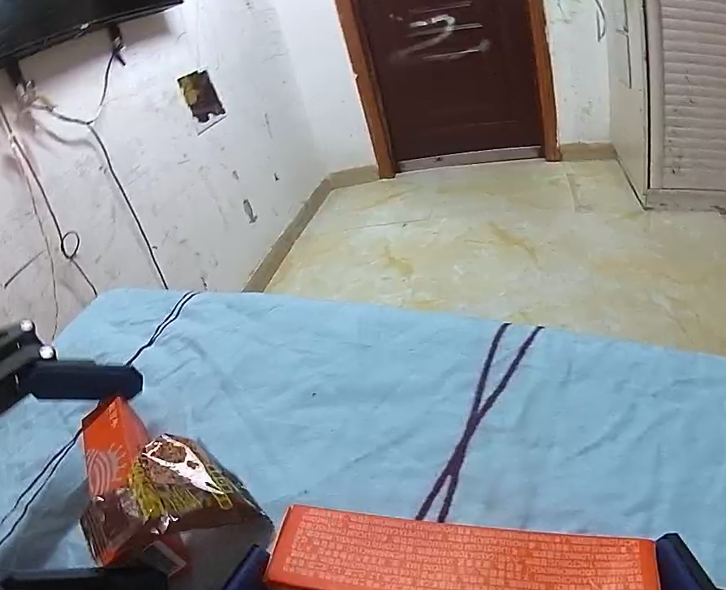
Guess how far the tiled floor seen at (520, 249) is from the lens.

1.66 meters

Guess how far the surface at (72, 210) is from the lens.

1.08 meters

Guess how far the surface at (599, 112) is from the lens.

2.10 meters

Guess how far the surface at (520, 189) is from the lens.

2.06 meters

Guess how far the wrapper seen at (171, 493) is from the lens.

0.14 meters

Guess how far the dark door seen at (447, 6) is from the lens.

2.02 meters

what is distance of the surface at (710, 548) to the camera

0.10 meters

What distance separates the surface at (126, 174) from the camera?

1.28 meters

